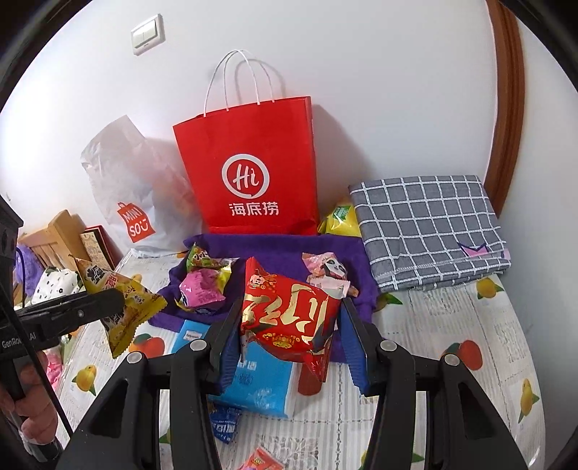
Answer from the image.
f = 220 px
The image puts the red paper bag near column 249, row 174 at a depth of 346 mm.
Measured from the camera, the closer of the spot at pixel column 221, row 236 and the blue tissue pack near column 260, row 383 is the blue tissue pack near column 260, row 383.
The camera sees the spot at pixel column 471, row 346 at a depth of 225 mm.
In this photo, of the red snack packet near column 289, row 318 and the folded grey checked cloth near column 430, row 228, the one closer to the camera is the red snack packet.
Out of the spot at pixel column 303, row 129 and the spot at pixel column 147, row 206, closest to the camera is the spot at pixel column 303, row 129.
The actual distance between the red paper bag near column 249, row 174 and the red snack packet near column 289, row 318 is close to 300 mm.
